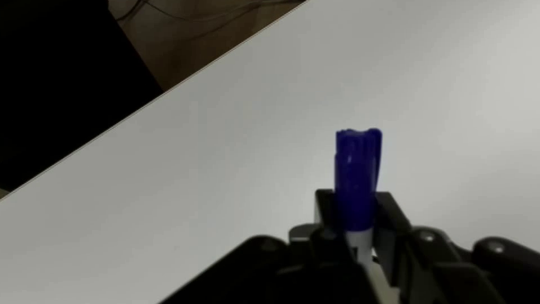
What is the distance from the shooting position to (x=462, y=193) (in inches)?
12.44

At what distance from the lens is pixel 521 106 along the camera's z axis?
0.336 meters

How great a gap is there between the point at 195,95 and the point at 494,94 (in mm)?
251

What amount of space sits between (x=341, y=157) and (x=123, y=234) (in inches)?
9.02

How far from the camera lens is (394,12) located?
0.374 meters

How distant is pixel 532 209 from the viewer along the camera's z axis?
0.308 meters

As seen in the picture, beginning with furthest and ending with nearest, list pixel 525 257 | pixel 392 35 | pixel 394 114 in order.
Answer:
pixel 392 35 → pixel 394 114 → pixel 525 257

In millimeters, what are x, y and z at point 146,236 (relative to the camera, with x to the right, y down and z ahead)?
(-95, 66, 321)

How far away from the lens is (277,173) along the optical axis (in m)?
0.332

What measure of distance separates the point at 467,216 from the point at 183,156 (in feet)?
0.748

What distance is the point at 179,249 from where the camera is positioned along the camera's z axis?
0.316 metres

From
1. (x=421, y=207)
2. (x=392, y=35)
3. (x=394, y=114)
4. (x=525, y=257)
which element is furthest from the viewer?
(x=392, y=35)

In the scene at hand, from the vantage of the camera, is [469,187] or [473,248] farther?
[469,187]

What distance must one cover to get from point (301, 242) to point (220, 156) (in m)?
0.216

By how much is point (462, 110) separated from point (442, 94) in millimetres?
22

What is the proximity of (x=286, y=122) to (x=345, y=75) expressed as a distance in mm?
66

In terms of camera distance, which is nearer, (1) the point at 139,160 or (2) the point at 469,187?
(2) the point at 469,187

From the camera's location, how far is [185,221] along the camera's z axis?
1.061ft

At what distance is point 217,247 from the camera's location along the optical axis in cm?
31.5

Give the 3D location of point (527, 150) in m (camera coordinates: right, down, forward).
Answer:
(0.205, -0.002, 0.324)

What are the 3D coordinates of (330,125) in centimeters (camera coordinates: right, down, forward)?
(5.0, -2.2, 34.3)

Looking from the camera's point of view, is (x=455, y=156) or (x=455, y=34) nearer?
(x=455, y=156)

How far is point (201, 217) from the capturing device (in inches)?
12.74
